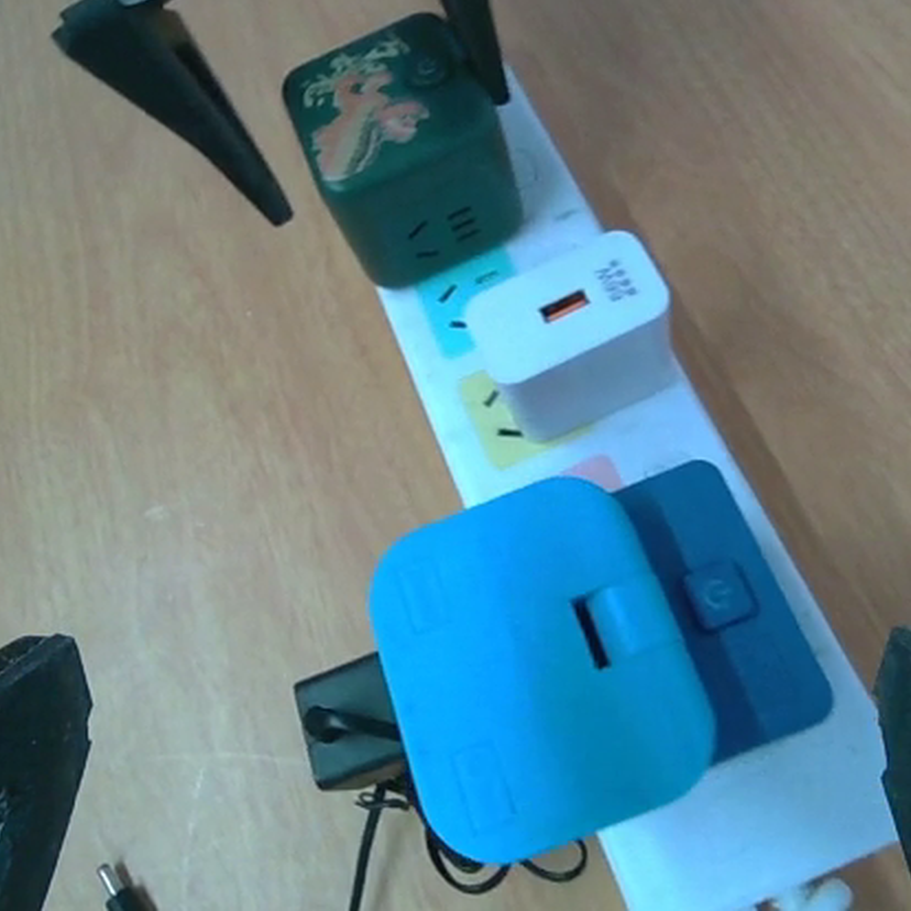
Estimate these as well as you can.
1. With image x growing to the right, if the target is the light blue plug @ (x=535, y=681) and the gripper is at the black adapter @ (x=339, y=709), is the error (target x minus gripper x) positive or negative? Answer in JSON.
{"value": "positive"}
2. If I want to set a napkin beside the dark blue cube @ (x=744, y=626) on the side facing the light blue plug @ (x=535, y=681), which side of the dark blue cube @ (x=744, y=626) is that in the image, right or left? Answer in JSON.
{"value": "left"}
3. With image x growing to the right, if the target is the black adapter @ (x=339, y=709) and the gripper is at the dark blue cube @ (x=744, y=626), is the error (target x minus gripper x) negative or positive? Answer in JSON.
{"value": "negative"}
